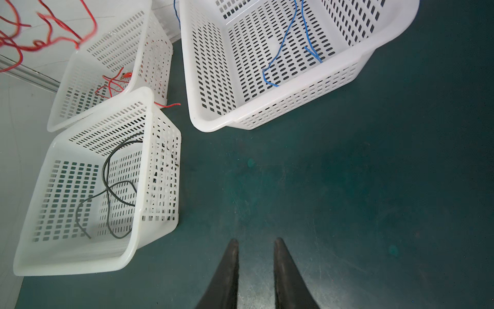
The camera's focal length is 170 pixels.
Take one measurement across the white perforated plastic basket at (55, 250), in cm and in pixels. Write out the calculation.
Actual span ≈ 28.0 cm
Edges: (95, 272), (100, 108)
Span in the image = sqrt((100 - 95)^2 + (272 - 108)^2) = 164 px
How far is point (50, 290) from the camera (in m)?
0.43
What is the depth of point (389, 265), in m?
0.19
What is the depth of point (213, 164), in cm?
32.9
